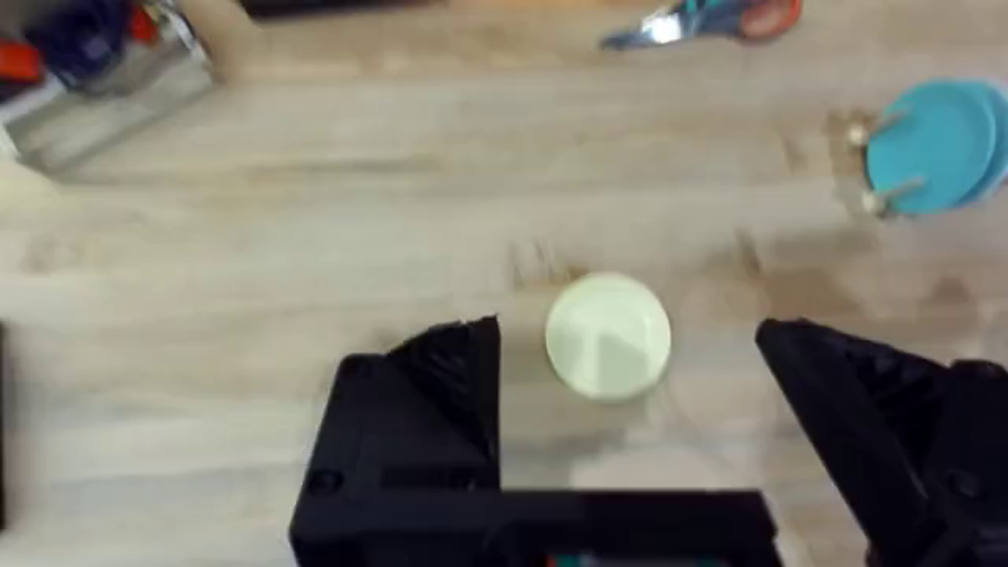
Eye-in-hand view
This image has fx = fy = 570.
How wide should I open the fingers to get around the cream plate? 115 mm
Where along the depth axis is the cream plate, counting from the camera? 529 mm
